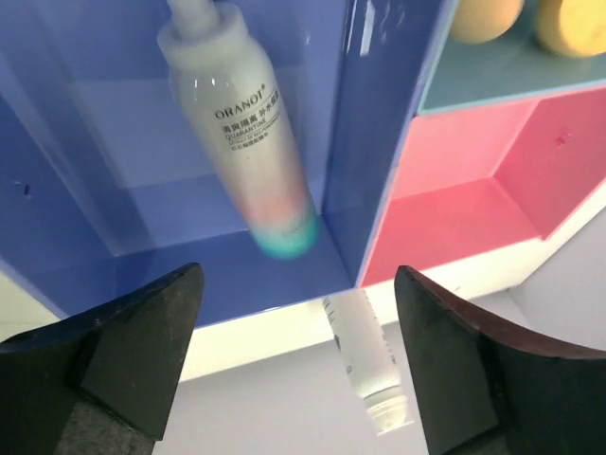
- How far back from point (111,353) is point (240,49) along the optical axis (centimeters)? Number only.
= 5.4
- Tell me if the white-teal-pink bottle at (240,134) is farther away than point (483,154). Write 1 for yes and 0 for no.
= 0
- Where along the depth axis is point (574,163), counting from the camera (centimeters)? Number only.
= 25.7
- For this image, determine the depth of point (442,106). In centimeters, please. Number only.
= 14.7
- At what distance from the camera does point (521,420) appear (centimeters)? Number only.
= 6.1
